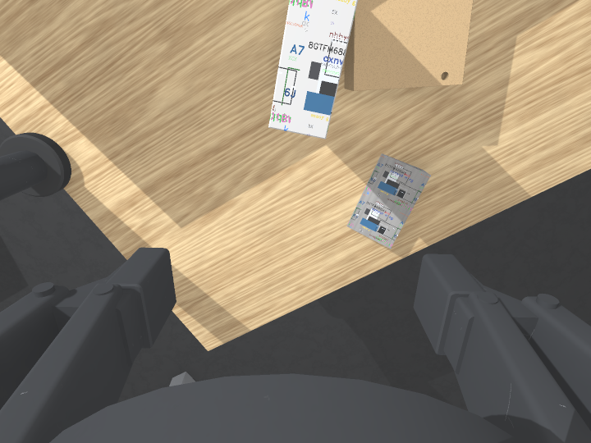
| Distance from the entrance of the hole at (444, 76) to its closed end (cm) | 1.2 centimeters |
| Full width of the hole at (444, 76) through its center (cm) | 0.9 centimeters |
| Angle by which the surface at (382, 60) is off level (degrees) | 0 deg |
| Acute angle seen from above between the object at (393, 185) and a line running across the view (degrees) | 69 deg |
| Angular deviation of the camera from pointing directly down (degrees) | 23 deg |
